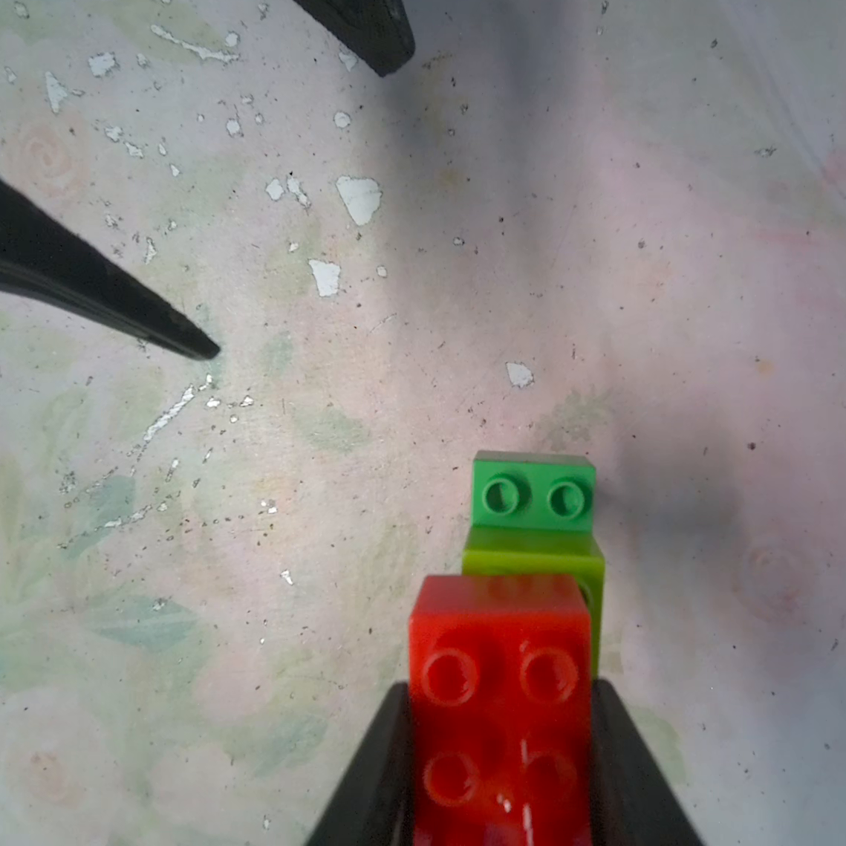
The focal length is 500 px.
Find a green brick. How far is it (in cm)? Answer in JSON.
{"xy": [533, 491], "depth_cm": 10.9}
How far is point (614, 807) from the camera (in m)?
0.07
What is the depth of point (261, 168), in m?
0.22
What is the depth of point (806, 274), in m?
0.22
